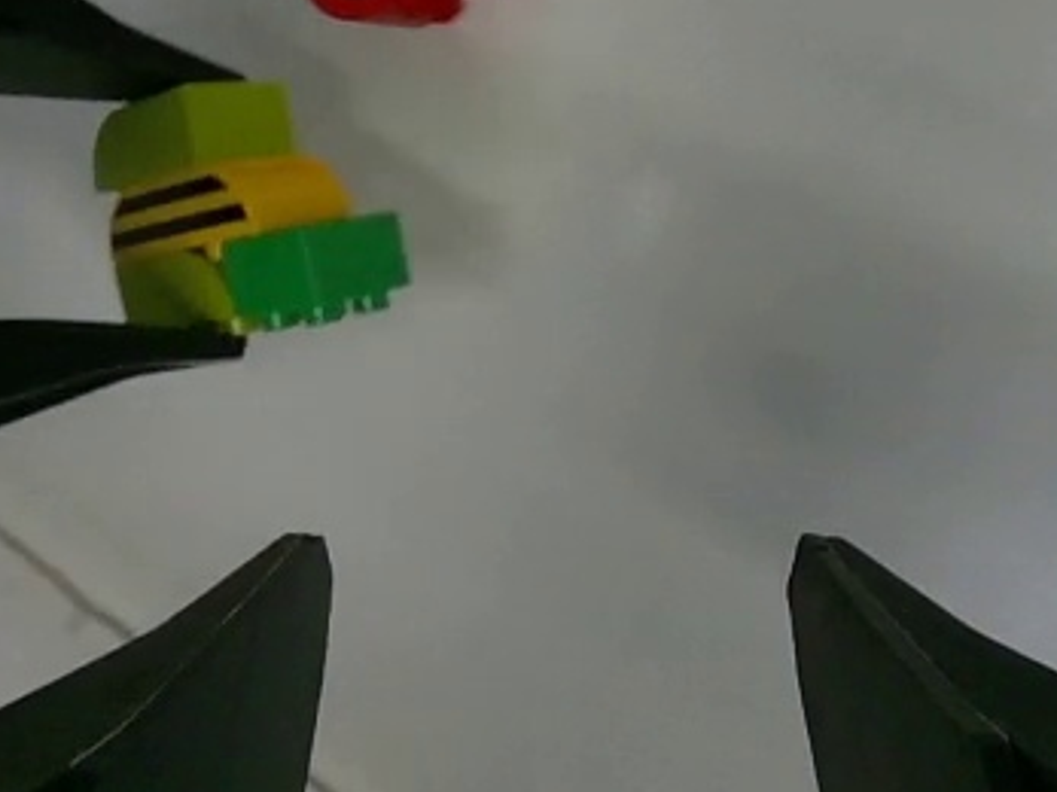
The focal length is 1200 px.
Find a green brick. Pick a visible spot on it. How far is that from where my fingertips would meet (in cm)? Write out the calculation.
Where the fingertips would meet: at (560, 558), depth ~ 14.9 cm
Green brick: at (172, 132), depth ~ 29.2 cm
Ahead = object depth - fingertip depth = 29.2 - 14.9 = 14.3 cm
Right of the fingertips ~ -9.7 cm
Down from the fingertips ~ -8.3 cm
Distance = sqrt(ahead**2 + right**2 + down**2) = sqrt(14.3**2 + (-9.7)**2 + (-8.3)**2) = 19.2 cm
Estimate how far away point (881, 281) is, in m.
0.307
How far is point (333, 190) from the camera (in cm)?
30.6
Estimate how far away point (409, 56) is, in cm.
36.2
